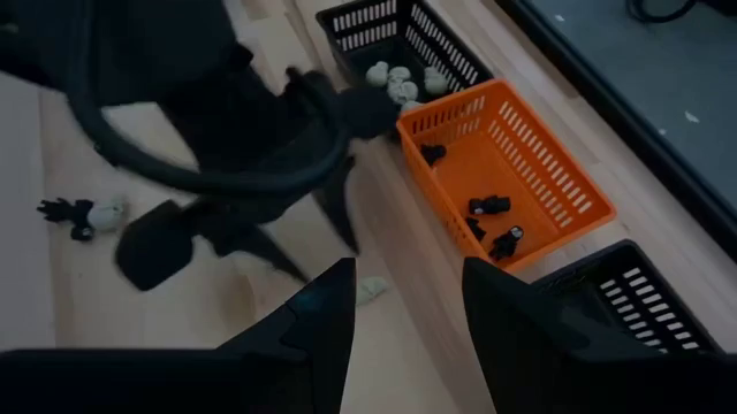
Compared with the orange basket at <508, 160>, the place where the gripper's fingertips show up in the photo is lower.
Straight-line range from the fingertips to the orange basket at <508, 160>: 0.281 m.
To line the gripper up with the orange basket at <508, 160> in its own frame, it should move 0.119 m to the right and 0.025 m down.
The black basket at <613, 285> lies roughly 0.254 m from the fingertips.
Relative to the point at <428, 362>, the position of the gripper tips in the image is higher.
